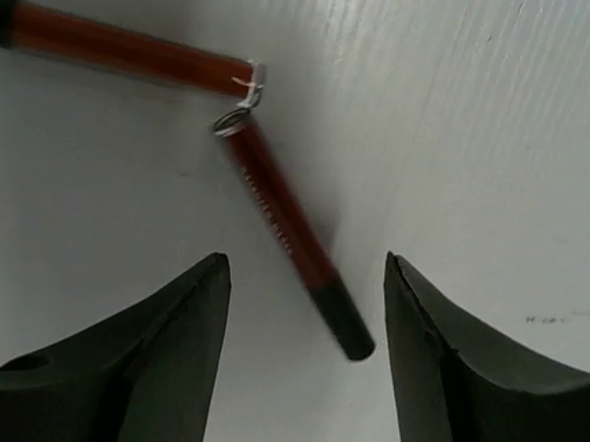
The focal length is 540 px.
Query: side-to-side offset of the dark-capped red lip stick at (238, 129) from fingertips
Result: Left: 21 mm.
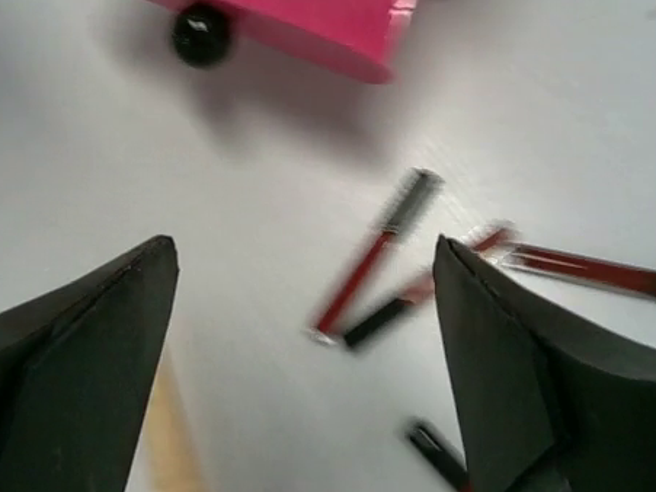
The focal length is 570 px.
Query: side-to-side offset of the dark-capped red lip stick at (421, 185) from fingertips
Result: Right: 55 mm.
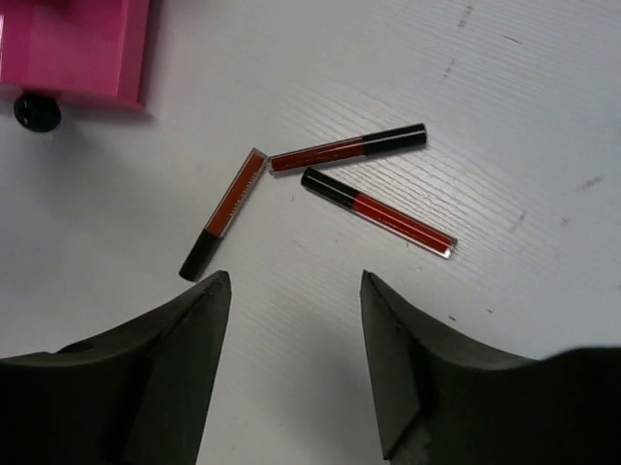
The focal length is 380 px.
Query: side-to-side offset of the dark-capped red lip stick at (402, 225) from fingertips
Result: Right: 61 mm.
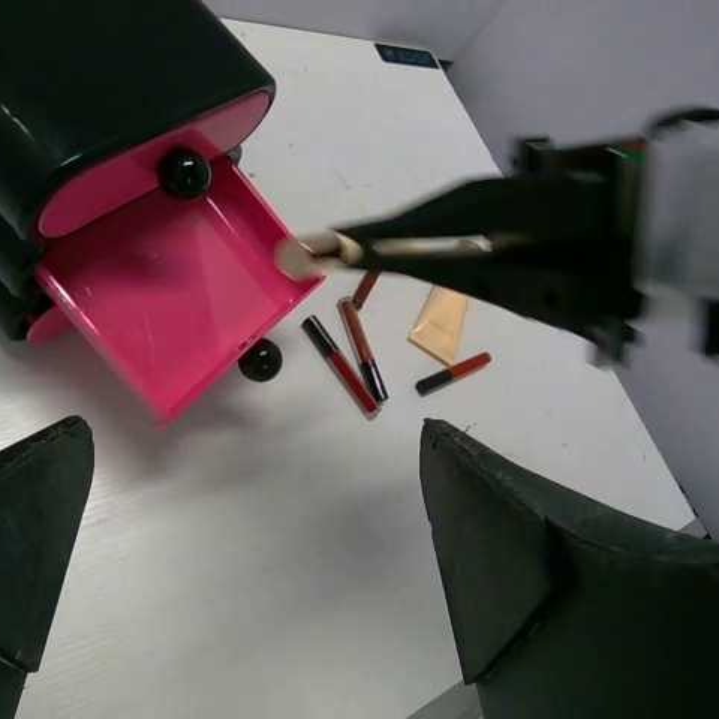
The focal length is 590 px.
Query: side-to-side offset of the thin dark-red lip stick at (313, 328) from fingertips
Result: Right: 38 mm.
